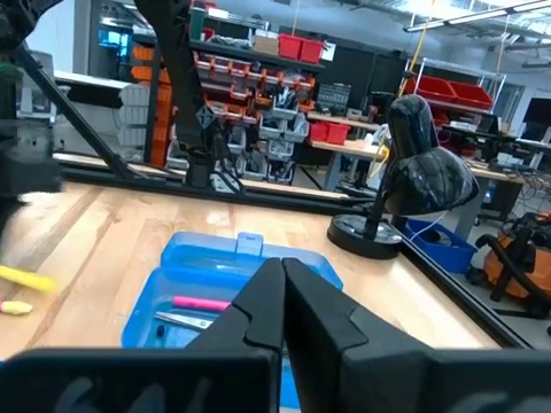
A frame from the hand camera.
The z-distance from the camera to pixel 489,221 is 3.7 m.
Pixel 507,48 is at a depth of 4.7 m.
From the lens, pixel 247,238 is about 0.5 m away.
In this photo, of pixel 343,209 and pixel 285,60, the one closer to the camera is pixel 343,209.
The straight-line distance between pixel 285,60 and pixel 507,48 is 3.9 m.
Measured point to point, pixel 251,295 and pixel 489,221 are 4.2 m apart.
